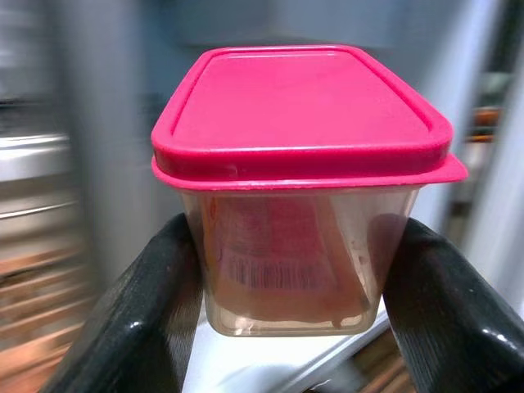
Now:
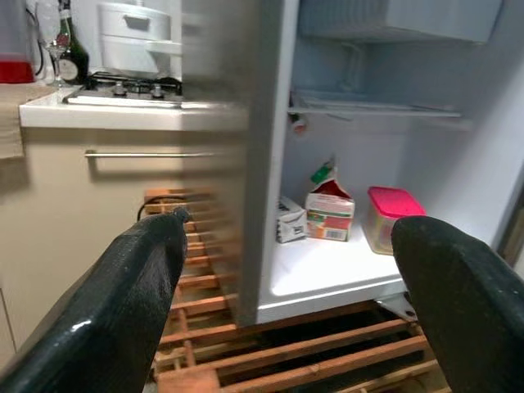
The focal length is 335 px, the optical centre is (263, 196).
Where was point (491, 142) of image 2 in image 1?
hidden
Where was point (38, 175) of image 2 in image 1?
out of view
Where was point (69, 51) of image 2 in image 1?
out of view
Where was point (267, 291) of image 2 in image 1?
out of view
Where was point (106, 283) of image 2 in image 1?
on the gripper
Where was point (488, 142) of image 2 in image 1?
hidden
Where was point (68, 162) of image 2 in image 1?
out of view
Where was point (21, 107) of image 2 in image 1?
out of view
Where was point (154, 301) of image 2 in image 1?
on the gripper
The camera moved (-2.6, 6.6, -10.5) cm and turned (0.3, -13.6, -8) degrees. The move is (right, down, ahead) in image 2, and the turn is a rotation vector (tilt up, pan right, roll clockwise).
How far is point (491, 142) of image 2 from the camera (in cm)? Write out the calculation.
Match in image 1: hidden, so can't triangulate
Depth by eye ≈ 45.0 cm
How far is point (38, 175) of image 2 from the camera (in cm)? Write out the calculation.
Match in image 1: out of view, so can't triangulate
Depth by eye ≈ 61.4 cm
